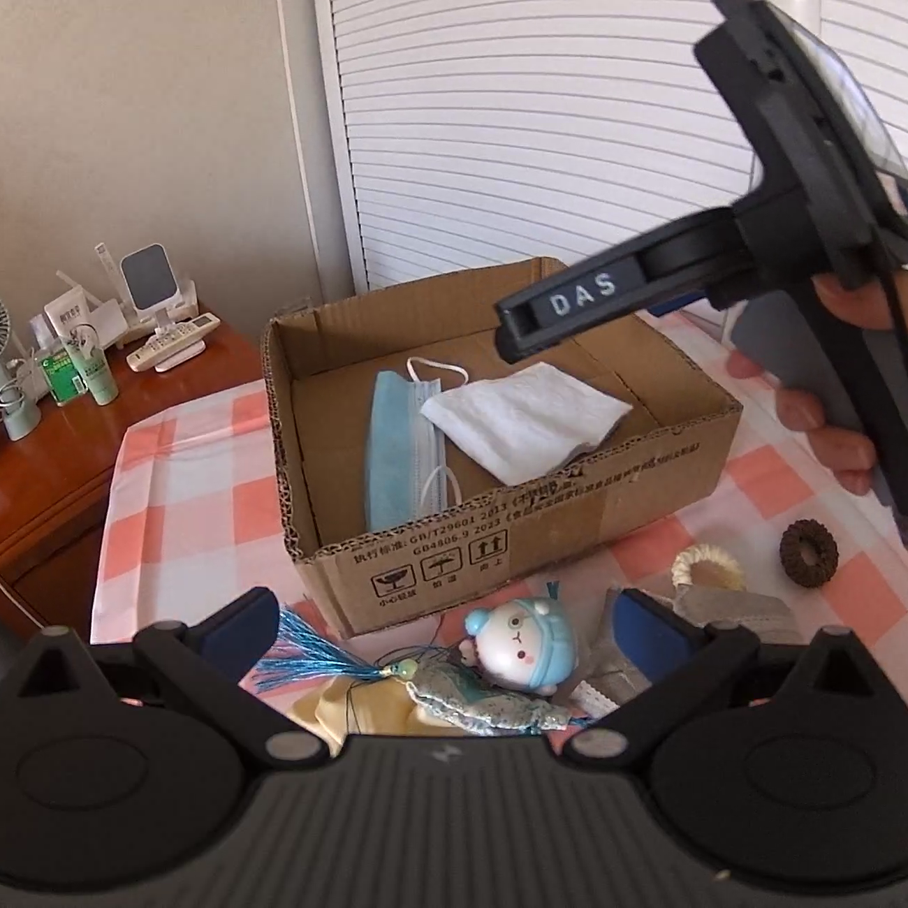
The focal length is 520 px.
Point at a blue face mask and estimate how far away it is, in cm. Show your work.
Position in the image: (394, 447)
Endpoints: (365, 452), (445, 450)
Span in pixels = √((445 − 365)² + (452 − 450)²) = 80 px
Physical span ≈ 5.0 cm
Depth = focal length × physical span ÷ span in pixels = 520 × 5.0 ÷ 80 = 32.5 cm
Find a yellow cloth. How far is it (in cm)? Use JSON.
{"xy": [368, 707], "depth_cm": 21.6}
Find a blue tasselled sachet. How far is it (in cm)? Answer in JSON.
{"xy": [466, 698], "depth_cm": 20.8}
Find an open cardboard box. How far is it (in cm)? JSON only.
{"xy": [521, 516], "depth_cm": 24.6}
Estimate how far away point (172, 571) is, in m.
0.306
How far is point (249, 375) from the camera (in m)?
0.573
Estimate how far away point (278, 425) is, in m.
0.291
